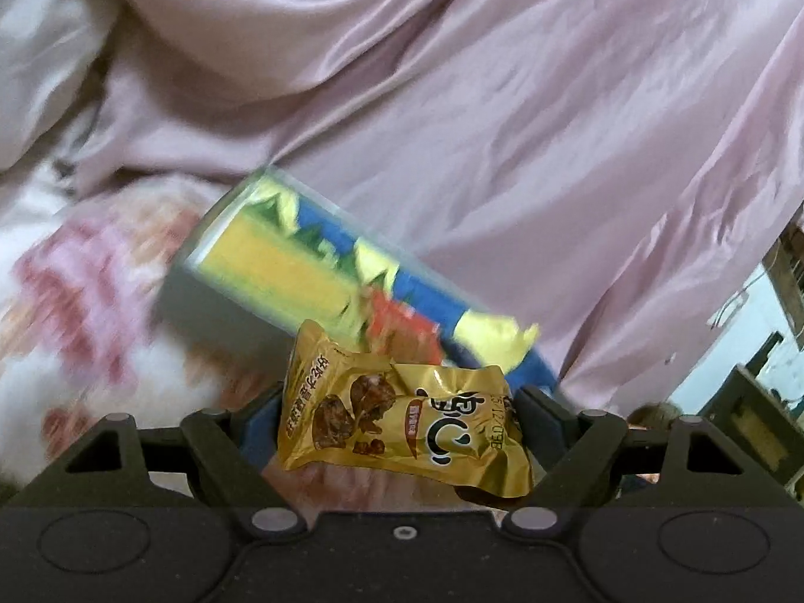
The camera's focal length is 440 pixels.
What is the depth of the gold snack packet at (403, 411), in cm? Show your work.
True size: about 7.8 cm
Opposite edges: (283, 392), (521, 431)
Size in pixels = sqrt((521 - 283)^2 + (431 - 392)^2) = 241 px
Depth = focal length * true size / size in pixels = 440 * 7.8 / 241 = 14.2 cm
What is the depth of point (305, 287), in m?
0.329
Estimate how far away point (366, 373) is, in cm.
14.2
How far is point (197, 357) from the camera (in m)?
0.237
